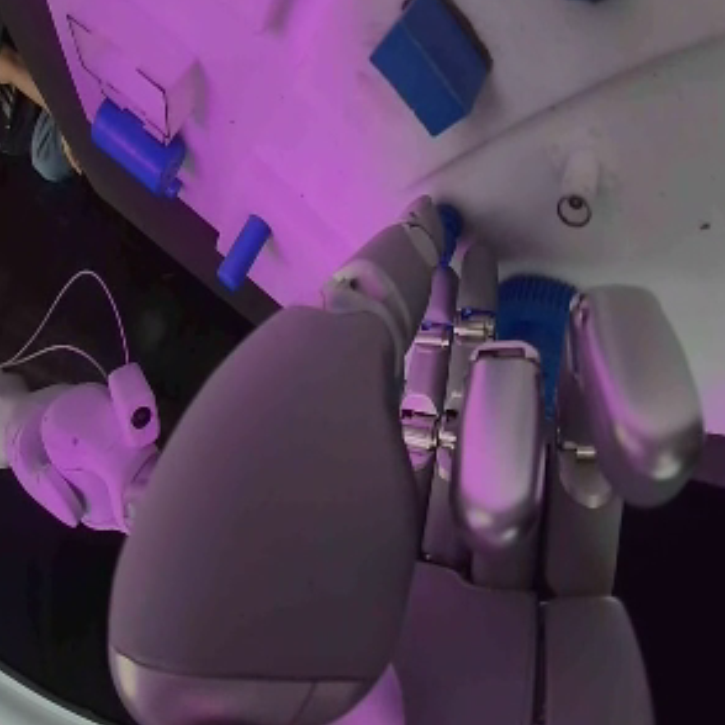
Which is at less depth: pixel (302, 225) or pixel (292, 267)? Pixel (302, 225), it seems.
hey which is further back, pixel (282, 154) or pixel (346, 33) Pixel (282, 154), I'd say.
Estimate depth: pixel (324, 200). Depth: 156 millimetres.
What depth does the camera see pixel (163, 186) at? The depth is 184 millimetres.
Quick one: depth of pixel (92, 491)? About 238 millimetres from the camera.
